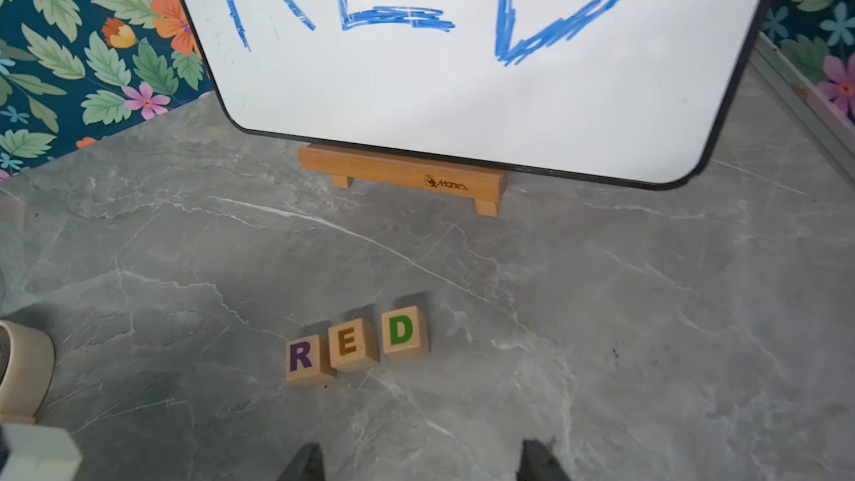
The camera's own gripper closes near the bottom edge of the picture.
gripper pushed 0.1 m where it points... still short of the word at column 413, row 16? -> Yes
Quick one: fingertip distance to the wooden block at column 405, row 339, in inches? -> 7.8
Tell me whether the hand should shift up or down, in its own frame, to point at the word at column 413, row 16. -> up
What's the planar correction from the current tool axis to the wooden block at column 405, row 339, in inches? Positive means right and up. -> -0.2, -4.1
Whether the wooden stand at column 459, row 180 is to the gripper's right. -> Yes
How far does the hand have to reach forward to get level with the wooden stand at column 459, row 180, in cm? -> 23.2
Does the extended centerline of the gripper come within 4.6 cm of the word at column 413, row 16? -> No
